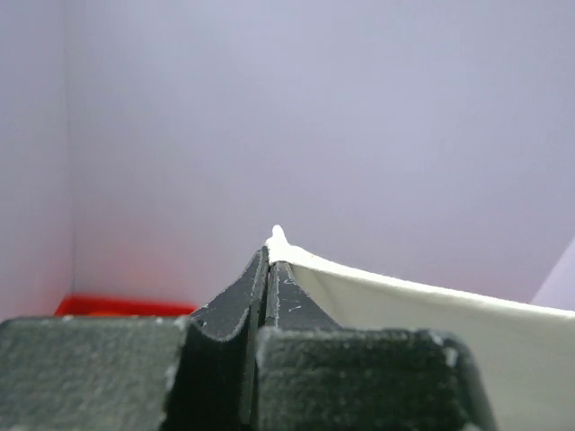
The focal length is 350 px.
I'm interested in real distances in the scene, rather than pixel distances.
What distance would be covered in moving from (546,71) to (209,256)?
0.794 m

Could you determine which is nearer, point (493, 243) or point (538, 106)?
point (538, 106)

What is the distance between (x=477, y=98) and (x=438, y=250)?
36.3 cm

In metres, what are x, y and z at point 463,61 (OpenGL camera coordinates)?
(0.337, 0.298, -0.663)

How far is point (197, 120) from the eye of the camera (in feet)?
2.173

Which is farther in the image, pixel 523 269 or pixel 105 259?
pixel 523 269

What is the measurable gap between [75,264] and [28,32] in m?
0.478

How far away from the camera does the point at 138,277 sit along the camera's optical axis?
2.649 feet

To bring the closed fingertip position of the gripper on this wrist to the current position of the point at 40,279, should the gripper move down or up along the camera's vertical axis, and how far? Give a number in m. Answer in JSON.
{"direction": "down", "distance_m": 0.096}

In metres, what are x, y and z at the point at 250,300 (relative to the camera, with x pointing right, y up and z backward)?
(-0.009, -0.022, -0.092)

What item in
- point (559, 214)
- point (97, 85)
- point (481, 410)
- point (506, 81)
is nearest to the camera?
point (481, 410)

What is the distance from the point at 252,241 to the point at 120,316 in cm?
34.8

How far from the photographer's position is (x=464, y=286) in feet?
3.061

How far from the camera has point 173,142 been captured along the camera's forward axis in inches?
26.62

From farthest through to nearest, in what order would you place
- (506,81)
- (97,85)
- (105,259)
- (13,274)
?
(105,259) → (506,81) → (97,85) → (13,274)

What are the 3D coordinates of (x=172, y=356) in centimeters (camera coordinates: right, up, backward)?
(-1.1, -1.3, -3.4)

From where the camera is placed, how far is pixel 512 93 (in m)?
0.703

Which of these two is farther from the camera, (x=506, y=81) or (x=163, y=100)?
(x=506, y=81)

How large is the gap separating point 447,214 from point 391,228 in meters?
0.137

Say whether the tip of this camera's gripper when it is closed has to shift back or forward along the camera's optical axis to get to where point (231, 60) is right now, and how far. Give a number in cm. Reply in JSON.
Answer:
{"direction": "forward", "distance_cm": 47.2}

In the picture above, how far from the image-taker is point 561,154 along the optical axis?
0.779 meters

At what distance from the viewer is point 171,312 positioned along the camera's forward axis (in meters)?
0.832

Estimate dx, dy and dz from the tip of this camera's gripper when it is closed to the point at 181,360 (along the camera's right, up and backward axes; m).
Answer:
(-0.005, 0.003, 0.113)

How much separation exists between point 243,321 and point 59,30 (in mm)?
680

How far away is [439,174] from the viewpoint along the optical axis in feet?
2.529

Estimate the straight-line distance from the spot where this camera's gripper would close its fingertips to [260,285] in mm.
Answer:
45

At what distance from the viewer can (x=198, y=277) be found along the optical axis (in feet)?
2.703
